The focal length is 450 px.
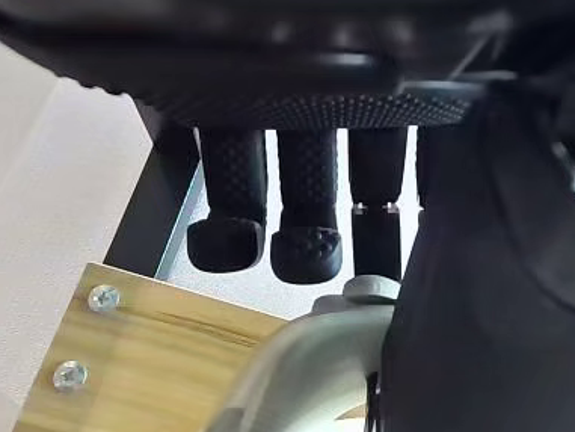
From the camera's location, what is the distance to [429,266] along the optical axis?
62 mm

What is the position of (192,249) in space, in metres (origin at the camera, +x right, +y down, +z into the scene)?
(-0.025, 0.009, 0.122)

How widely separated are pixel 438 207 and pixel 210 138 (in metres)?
0.069

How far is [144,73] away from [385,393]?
60 mm

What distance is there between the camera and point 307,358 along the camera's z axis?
0.359 feet

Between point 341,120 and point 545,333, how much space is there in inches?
1.71

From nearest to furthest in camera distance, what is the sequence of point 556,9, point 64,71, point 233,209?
point 556,9
point 64,71
point 233,209

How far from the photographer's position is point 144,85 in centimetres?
6.3

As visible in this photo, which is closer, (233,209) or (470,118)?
(470,118)

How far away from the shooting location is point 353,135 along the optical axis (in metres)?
0.113

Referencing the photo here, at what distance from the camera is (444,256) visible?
59 mm

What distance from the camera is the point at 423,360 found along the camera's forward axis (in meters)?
0.063

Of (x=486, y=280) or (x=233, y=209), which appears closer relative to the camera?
(x=486, y=280)

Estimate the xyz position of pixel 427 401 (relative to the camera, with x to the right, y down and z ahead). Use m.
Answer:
(0.020, 0.026, 0.063)

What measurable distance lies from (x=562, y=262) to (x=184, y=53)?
0.050 m

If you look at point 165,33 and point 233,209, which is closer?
point 165,33

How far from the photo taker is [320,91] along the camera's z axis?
58 mm

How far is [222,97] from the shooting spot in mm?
66

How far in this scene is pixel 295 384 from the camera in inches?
4.39

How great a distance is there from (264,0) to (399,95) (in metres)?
0.021

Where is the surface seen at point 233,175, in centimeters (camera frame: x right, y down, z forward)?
(-1.4, -1.0, 11.9)

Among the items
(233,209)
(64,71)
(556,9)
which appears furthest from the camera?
(233,209)
